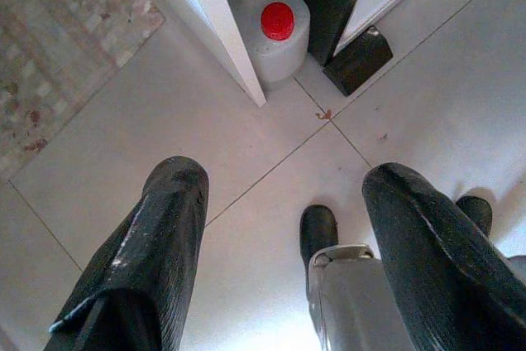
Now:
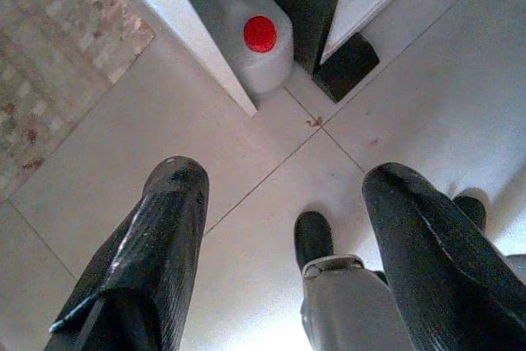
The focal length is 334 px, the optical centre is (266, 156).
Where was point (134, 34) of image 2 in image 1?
[143, 17]
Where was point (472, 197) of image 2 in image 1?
[479, 197]
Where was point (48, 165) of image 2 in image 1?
[51, 147]
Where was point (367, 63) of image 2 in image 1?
[380, 57]
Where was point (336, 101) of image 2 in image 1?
[346, 94]
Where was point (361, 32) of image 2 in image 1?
[375, 25]
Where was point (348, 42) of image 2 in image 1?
[362, 35]
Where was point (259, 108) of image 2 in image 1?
[268, 98]
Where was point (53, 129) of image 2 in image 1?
[57, 111]
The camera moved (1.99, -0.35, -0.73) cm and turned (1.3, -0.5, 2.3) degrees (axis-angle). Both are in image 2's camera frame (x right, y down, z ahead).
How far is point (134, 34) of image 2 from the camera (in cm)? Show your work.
Match in image 1: (143, 17)
Lens distortion: small
Without the rotation = (143, 17) rotated by (-1.3, 0.5, -2.3) degrees = (142, 31)
Shift in x = 142 - 134 = 8 px, too small to triangulate
Estimated depth ≈ 69.9 cm
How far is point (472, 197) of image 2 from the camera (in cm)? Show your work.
Match in image 1: (479, 197)
Lens distortion: small
Without the rotation = (479, 197) rotated by (-1.3, 0.5, -2.3) degrees = (485, 196)
Shift in x = 485 - 472 = 13 px
Pixels from centre = 485 - 266 = 219 px
Depth = (focal length * move right - pixels from centre * move ahead) / shift = (334 * 1.99 - 219 * (-0.73)) / 13 = (664.66 - (-159.87)) / 13 = 824.53 / 13 = 63.4 cm
